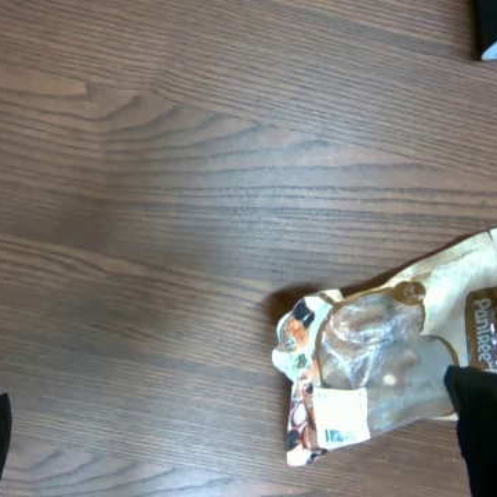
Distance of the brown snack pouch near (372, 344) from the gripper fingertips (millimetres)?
About 262 mm straight-line.
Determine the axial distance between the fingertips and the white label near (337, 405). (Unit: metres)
That'd be 0.176 m.
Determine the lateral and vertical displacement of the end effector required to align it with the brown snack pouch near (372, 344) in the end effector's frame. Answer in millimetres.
It's 113 mm to the right and 135 mm down.
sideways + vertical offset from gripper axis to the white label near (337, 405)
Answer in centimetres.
In the gripper's own frame, pointing the fingers straight at the white label near (337, 405) calls for a shift of 8.8 cm to the right and 17.6 cm down.
